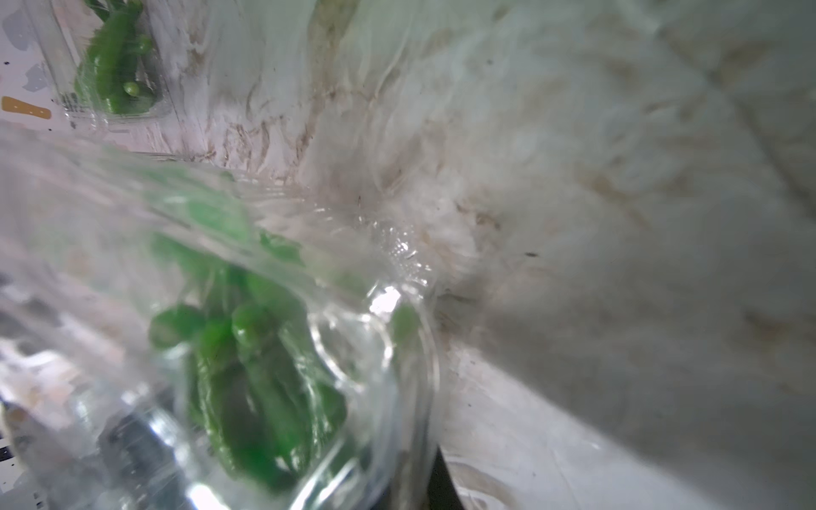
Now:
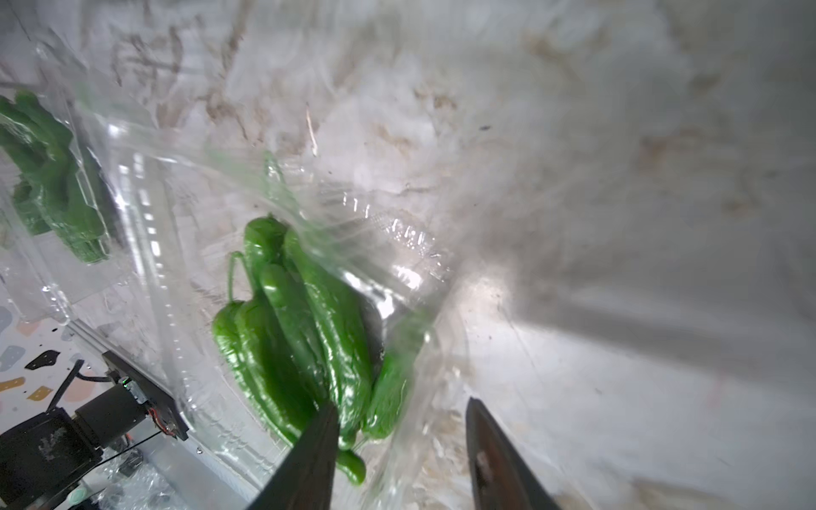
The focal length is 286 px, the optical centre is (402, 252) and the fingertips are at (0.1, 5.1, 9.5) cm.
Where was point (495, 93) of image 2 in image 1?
[544, 222]
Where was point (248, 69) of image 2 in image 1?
[314, 161]
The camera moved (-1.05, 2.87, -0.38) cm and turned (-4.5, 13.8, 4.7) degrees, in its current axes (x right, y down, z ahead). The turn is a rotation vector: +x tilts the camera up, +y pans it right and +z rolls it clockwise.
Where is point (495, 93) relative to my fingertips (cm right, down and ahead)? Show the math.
Same point in image 1: (544, 222)
Lens distortion: small, but non-square pixels can throw off triangulation
Depth ≈ 8.7 cm
Right of the camera ≈ 2.8 cm
Down from the camera ≈ -4.5 cm
From the fingertips = (right, down, depth) - fingertips = (2.8, -4.5, 8.7) - (0.1, 5.1, 9.5) = (2.7, -9.6, -0.8) cm
Between the fingers? no
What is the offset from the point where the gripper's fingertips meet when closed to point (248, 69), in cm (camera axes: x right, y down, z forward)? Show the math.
Same point in image 1: (314, 161)
Lens distortion: small
Corrected for the turn = (314, 161) rotated by (4.5, -13.8, -4.7) degrees = (217, 135)
Disparity in y = 135 - 69 = 66 px
Pixels from centre = 135 - 252 = -117 px
Depth = (focal length * move down - pixels from centre * move ahead) / disparity = (286 * 2.87 - (-117) * (-0.38)) / 66 = (820.82 - 44.46) / 66 = 776.36 / 66 = 11.8 cm
Right of the camera ≈ -6.4 cm
Down from the camera ≈ -7.1 cm
From the fingertips = (right, down, depth) - fingertips = (-6.4, -7.1, 11.8) - (0.1, 5.1, 9.5) = (-6.5, -12.2, 2.3) cm
Between the fingers? no
